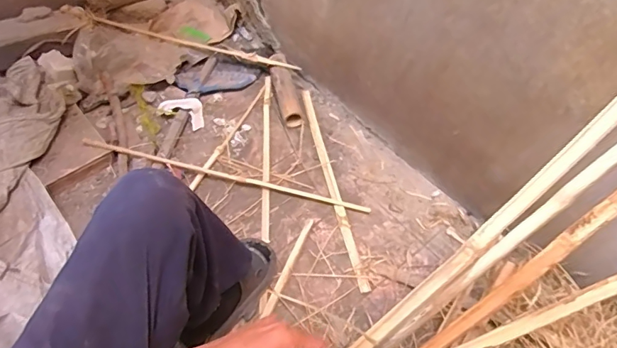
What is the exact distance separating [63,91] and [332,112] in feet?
2.504

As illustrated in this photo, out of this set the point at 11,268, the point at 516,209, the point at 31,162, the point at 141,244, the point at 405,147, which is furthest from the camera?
the point at 405,147

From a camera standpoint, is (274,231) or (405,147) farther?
(405,147)

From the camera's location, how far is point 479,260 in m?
0.780

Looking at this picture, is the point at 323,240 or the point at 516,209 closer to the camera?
the point at 516,209

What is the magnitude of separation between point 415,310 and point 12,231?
88.3 centimetres

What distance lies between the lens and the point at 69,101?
121.1 centimetres

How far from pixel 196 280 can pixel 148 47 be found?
2.991ft

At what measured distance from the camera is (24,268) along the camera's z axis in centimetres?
96.9

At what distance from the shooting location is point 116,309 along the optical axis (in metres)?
0.489

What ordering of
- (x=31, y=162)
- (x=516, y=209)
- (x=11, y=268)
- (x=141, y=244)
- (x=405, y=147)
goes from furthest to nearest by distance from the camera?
(x=405, y=147), (x=31, y=162), (x=11, y=268), (x=516, y=209), (x=141, y=244)

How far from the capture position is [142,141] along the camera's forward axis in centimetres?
121.4

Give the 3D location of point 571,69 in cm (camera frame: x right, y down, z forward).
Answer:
(42.7, -17.0, 81.1)

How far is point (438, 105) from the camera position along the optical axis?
3.491ft

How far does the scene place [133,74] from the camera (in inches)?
50.68

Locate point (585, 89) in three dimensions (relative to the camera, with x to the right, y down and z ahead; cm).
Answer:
(44.5, -13.6, 80.5)

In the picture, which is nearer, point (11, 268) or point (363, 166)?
point (11, 268)

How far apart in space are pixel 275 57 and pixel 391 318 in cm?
85.5

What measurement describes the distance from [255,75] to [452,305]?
833 mm

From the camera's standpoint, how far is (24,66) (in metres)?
1.123

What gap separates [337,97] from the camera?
133.8cm

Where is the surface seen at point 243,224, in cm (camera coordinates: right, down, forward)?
(-15.8, 12.2, 109.7)

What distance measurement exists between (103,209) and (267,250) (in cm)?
57.0
